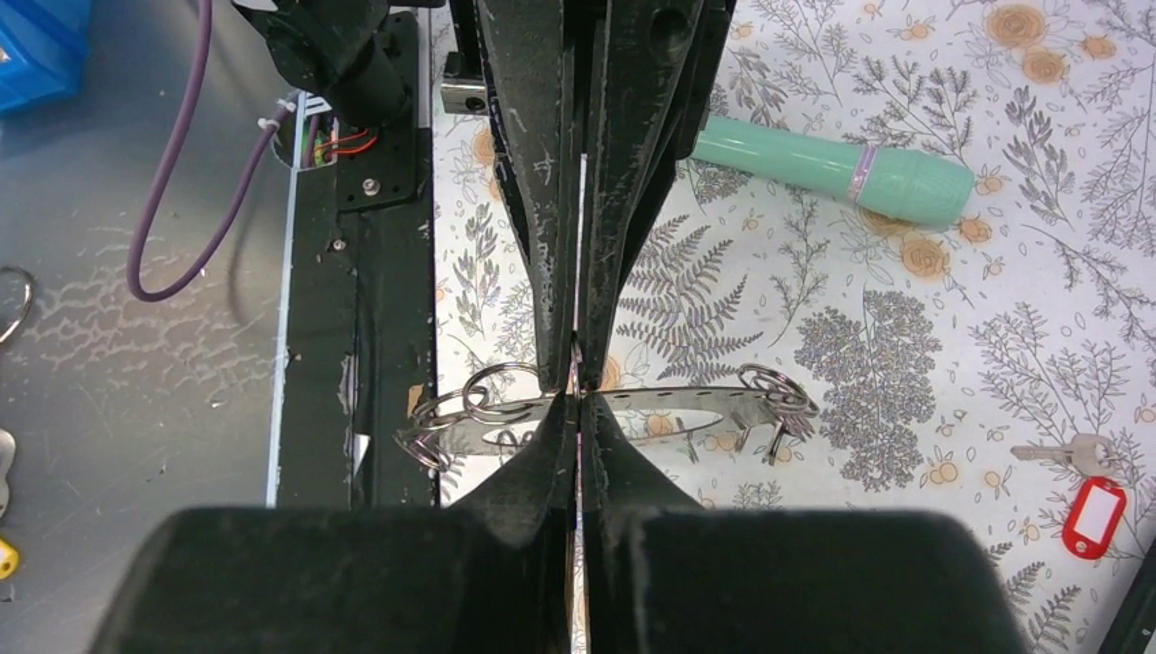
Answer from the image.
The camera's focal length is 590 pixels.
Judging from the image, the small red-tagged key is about 0.048 meters long.
